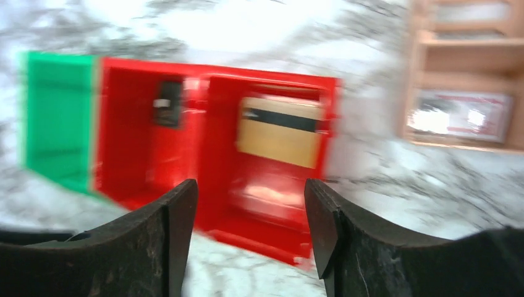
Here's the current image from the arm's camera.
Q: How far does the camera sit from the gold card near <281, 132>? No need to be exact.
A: 27 cm
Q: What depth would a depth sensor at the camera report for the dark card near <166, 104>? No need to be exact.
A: 34 cm
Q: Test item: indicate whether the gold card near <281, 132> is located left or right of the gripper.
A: right
